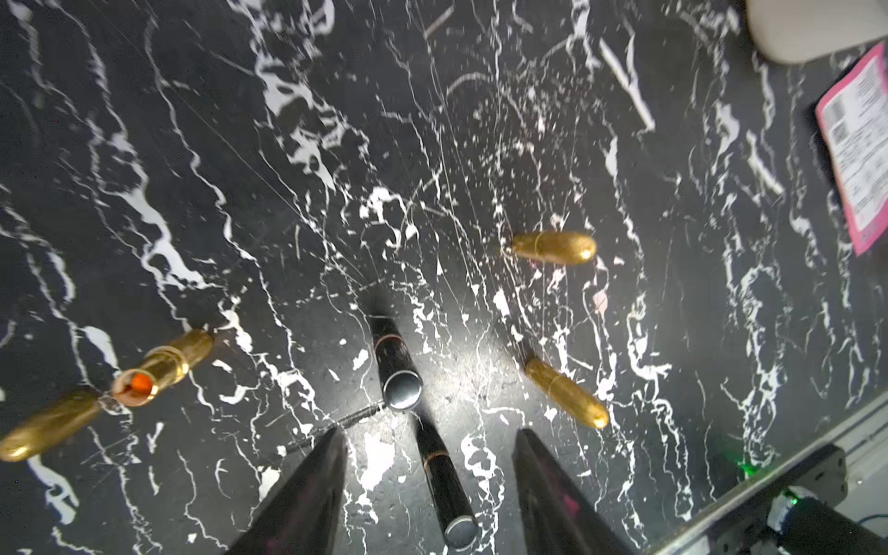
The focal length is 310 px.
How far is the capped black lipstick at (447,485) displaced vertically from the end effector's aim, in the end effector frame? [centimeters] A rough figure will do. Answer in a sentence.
From the hand camera's perspective, the capped black lipstick at (447,485) is offset from the gripper centerline by 10 cm down.
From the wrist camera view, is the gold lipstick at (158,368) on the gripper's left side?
yes
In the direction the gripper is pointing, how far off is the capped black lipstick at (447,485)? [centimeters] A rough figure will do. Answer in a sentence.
The gripper's remaining advance to be level with the capped black lipstick at (447,485) is 5 cm.
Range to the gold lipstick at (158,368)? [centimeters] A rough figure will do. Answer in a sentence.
The distance between the lens and the gold lipstick at (158,368) is 15 cm.
